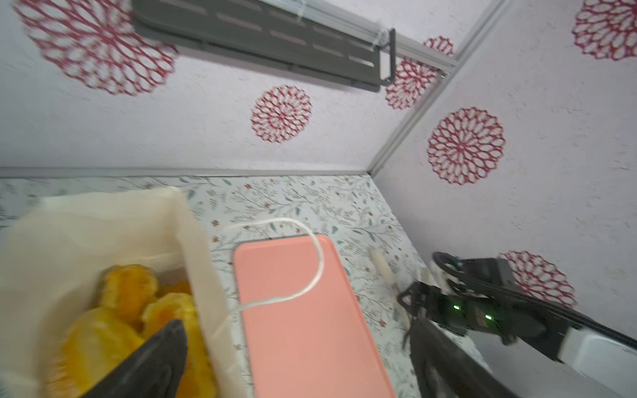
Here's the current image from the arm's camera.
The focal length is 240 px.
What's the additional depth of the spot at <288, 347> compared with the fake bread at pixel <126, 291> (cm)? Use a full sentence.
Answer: Seen from the camera, the spot at <288, 347> lies further off than the fake bread at pixel <126, 291> by about 16.7 cm.
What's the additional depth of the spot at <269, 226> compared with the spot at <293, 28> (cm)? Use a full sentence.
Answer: Seen from the camera, the spot at <269, 226> lies further off than the spot at <293, 28> by about 18.5 cm.
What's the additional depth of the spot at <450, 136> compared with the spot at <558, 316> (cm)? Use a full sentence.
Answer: Seen from the camera, the spot at <450, 136> lies further off than the spot at <558, 316> by about 38.9 cm.
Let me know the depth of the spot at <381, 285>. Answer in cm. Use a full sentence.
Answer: From where the picture was taken, the spot at <381, 285> is about 66.0 cm away.
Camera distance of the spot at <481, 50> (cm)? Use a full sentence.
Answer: The picture puts the spot at <481, 50> at a depth of 67.3 cm.
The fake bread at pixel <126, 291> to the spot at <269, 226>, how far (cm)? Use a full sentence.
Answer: The direct distance between the fake bread at pixel <126, 291> and the spot at <269, 226> works out to 34.2 cm.
